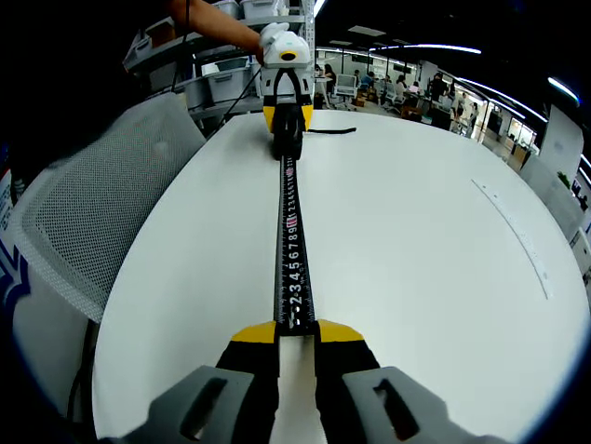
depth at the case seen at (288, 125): 11 in.
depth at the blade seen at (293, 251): 6 in.
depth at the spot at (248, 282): 6 in.
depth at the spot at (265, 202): 9 in.
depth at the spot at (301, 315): 5 in.
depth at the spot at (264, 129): 17 in.
